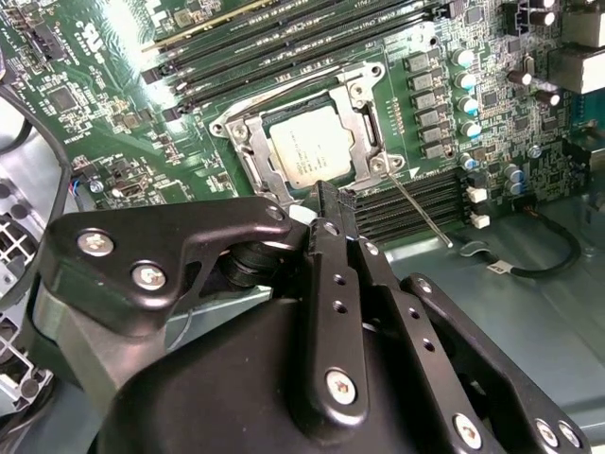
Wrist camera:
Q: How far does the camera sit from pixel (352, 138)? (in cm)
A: 21.5 cm
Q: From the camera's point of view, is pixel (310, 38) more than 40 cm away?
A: no
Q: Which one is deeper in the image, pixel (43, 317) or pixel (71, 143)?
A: pixel (71, 143)
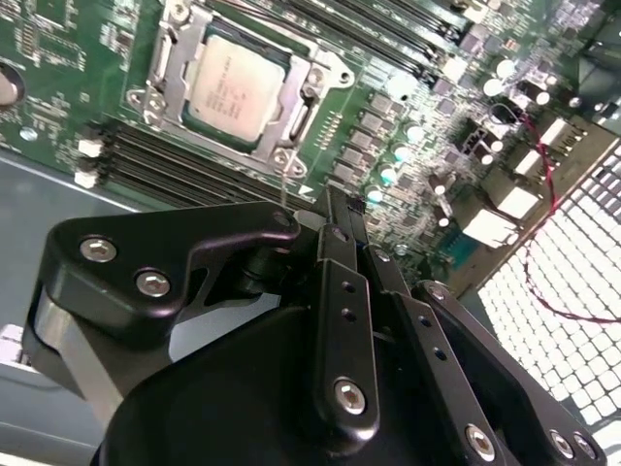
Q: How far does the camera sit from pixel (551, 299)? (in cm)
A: 16.8 cm
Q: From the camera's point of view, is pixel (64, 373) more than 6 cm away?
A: yes
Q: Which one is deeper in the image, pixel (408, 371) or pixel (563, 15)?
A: pixel (563, 15)
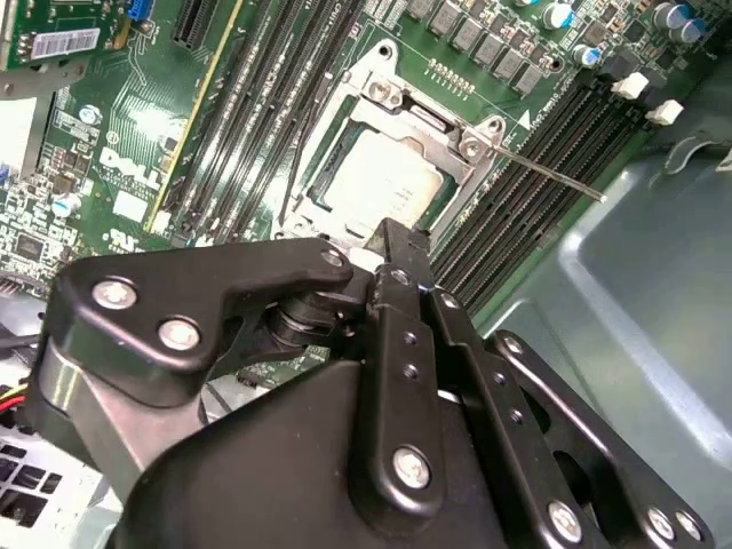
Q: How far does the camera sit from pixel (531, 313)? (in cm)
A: 22.1 cm
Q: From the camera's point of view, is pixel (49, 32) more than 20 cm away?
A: no
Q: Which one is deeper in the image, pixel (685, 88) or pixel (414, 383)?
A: pixel (685, 88)
